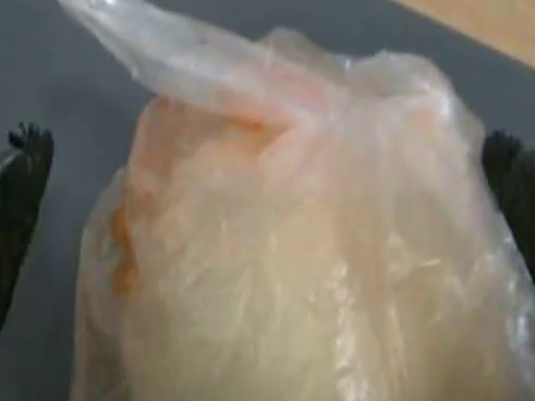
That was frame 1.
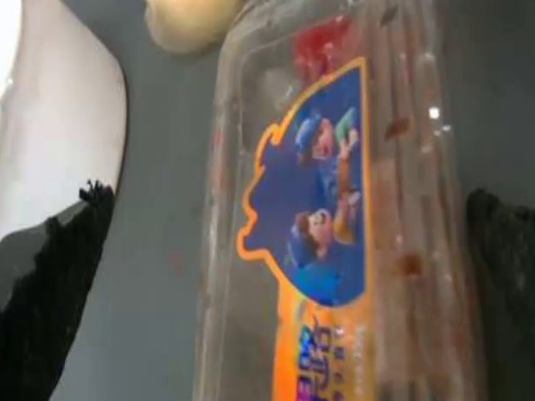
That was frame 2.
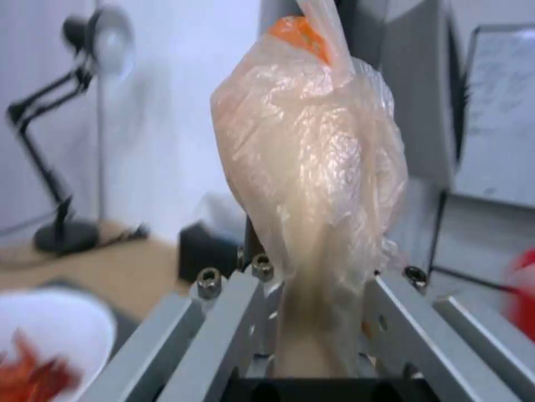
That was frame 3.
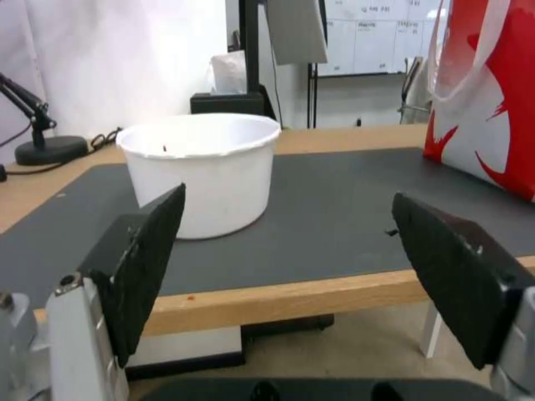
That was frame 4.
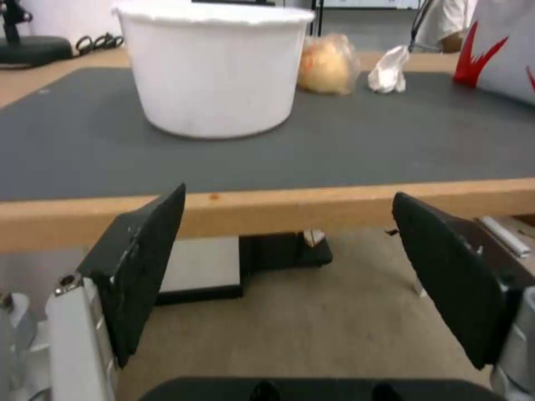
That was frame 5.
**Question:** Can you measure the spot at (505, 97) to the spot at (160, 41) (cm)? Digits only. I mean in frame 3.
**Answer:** 241.5

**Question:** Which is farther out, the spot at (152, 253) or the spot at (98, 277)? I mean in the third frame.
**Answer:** spot at (152, 253)

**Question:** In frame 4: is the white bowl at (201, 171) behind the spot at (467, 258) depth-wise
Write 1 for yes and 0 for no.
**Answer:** 1

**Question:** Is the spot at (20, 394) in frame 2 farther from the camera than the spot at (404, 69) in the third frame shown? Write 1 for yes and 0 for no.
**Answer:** 0

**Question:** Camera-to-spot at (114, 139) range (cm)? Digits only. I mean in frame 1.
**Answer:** 15.7

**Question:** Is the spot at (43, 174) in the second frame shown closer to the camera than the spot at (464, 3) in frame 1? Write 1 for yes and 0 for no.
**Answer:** 0

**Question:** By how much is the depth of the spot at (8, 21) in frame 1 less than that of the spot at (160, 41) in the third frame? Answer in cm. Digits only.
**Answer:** 56.3

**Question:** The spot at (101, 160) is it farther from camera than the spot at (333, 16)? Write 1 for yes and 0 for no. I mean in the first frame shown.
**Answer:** 0

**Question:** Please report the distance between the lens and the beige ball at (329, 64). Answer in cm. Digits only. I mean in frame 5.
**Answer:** 42.0

